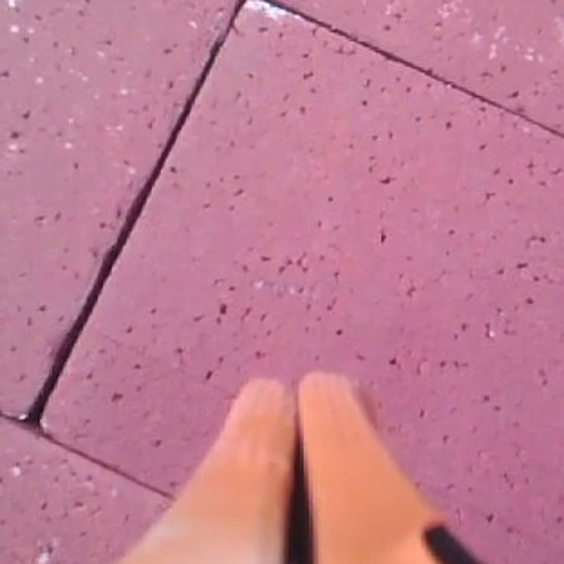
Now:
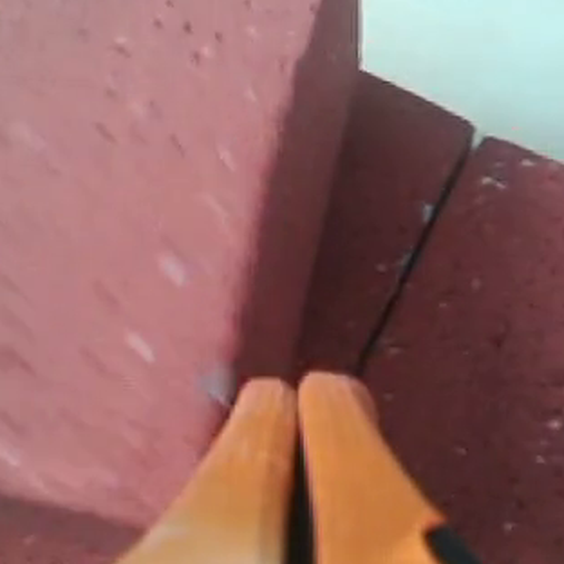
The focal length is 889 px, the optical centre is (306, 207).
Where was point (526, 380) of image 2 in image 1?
out of view
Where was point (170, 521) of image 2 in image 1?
on the gripper
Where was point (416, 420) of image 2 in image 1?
out of view
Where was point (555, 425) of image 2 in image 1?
out of view
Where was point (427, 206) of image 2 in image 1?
out of view
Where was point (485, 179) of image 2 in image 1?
out of view
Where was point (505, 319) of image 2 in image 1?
out of view
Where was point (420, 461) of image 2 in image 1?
out of view
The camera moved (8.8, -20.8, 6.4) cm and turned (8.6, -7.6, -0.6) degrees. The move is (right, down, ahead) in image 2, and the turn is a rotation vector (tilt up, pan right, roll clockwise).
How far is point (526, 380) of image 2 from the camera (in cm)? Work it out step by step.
Match in image 1: out of view, so can't triangulate
Depth ≈ 19.3 cm
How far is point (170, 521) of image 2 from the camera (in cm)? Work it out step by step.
Match in image 1: it moves with the camera, so can't triangulate
Depth ≈ 8.1 cm
